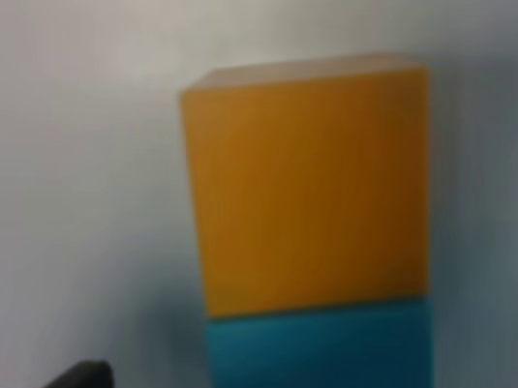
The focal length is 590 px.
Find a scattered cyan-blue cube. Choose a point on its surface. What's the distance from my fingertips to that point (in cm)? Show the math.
Where the fingertips would meet: pixel (324, 379), depth ≈ 12.0 cm
Scattered cyan-blue cube: pixel (319, 382), depth ≈ 12.1 cm
Ahead = object depth - fingertip depth = 12.1 - 12.0 = 0.1 cm
Right of the fingertips ≈ -0.1 cm
Down from the fingertips ≈ 0.1 cm
Total distance = √(ahead² + right² + down²) = √(0.1² + (-0.1)² + 0.1²) = 0.2 cm
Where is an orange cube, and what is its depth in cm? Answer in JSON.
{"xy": [305, 185], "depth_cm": 11.2}
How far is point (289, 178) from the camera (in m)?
0.11
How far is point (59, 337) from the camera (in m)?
0.17
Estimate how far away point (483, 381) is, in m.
0.19
